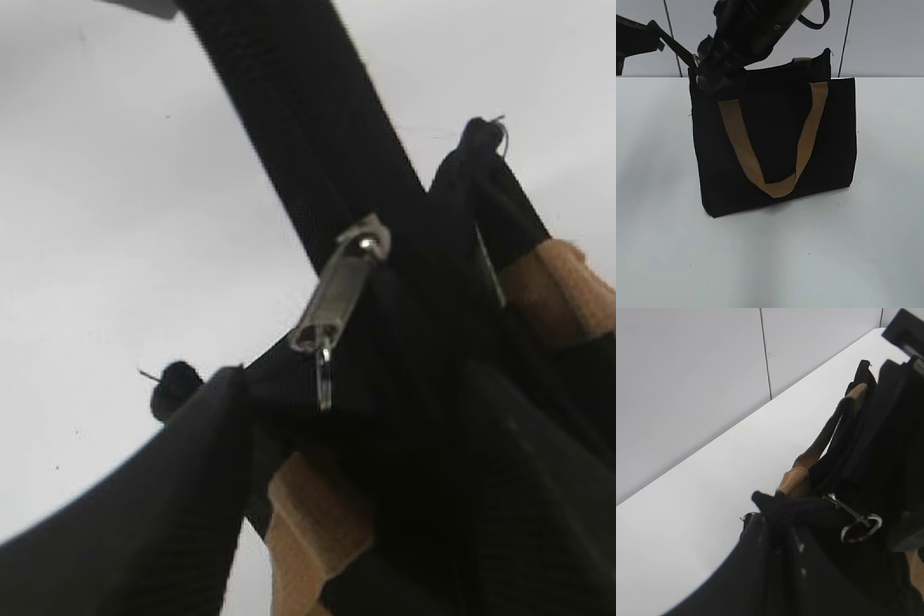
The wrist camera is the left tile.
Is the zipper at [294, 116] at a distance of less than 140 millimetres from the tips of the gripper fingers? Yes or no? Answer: Yes
